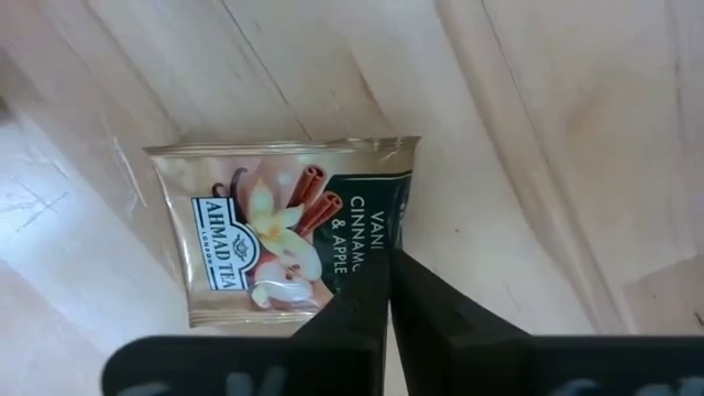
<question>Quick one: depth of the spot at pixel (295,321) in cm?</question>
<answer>11.6 cm</answer>
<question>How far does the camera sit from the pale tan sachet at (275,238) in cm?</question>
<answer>10.5 cm</answer>
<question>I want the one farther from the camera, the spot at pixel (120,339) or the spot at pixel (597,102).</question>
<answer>the spot at pixel (120,339)</answer>
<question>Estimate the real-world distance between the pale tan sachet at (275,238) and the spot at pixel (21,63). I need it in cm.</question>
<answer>8.3 cm</answer>
